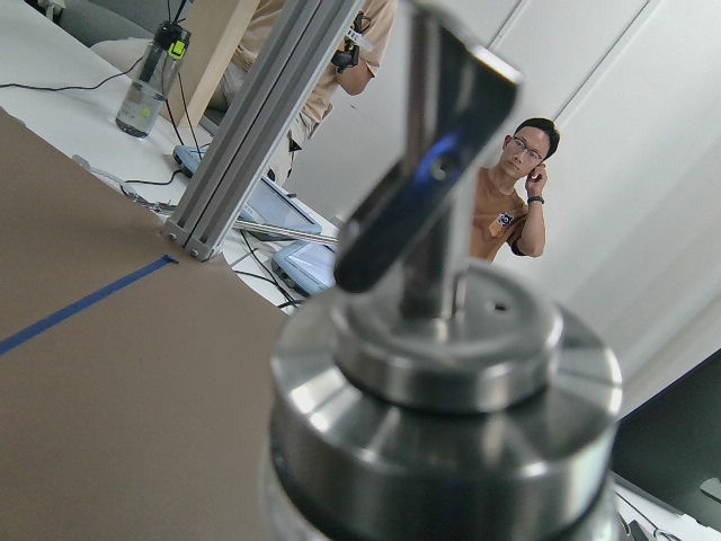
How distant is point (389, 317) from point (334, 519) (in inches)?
2.02

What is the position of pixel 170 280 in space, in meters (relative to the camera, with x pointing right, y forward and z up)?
(-0.208, 0.568, -0.012)

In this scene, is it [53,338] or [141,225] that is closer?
[53,338]

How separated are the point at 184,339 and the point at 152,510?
0.597 feet

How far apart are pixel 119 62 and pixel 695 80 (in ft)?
7.025

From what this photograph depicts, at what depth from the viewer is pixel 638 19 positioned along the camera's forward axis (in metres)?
2.091

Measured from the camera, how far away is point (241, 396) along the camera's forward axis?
0.491 m

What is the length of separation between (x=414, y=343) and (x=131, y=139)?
41.53 inches

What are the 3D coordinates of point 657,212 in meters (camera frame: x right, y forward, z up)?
(1.307, 2.303, 0.249)

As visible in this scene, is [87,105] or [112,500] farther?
[87,105]

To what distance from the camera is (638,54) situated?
212.5cm

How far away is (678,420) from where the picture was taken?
28.08 inches

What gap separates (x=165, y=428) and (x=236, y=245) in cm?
54.7

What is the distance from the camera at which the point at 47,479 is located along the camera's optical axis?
0.329 m

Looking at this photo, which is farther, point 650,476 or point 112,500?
point 650,476

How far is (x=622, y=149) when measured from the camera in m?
2.251

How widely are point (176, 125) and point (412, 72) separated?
1.230 m

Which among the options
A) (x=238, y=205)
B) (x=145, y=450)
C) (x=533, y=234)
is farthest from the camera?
(x=533, y=234)

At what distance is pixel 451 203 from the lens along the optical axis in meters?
0.126

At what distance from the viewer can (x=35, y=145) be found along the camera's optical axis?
0.624 metres

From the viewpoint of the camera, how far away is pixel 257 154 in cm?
57.2

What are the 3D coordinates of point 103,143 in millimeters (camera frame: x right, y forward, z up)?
(-472, 949, 228)

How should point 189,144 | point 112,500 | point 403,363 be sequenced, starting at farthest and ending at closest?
point 189,144 > point 112,500 > point 403,363
